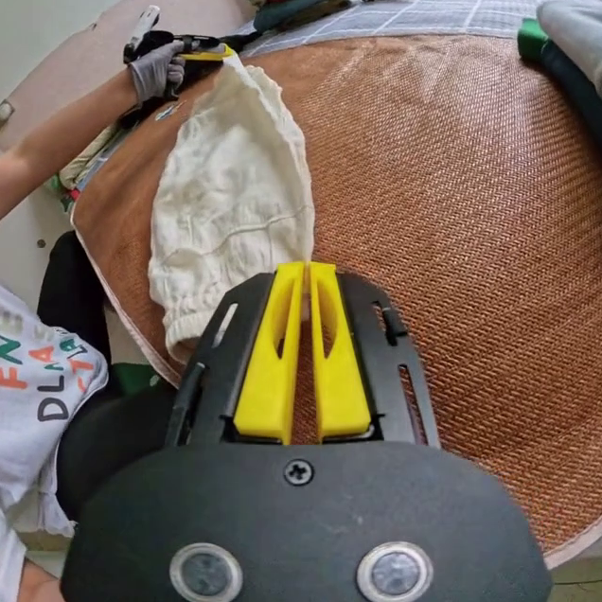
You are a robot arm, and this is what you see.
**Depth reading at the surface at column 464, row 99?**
29.5 cm from the camera.

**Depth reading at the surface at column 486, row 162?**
24.8 cm from the camera.

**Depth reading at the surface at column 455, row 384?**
19.5 cm from the camera.

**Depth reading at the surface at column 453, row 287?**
22.3 cm from the camera.

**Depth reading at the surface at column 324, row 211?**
32.4 cm from the camera.

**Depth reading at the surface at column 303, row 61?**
56.9 cm from the camera.

